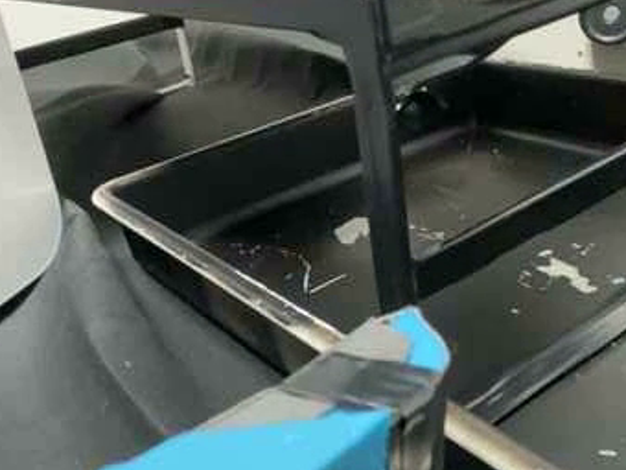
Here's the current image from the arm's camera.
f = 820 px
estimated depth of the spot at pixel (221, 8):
0.270 meters
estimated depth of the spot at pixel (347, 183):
0.520 meters
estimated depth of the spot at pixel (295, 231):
0.469 meters
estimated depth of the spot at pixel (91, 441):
0.315 meters
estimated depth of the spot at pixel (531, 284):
0.380 meters
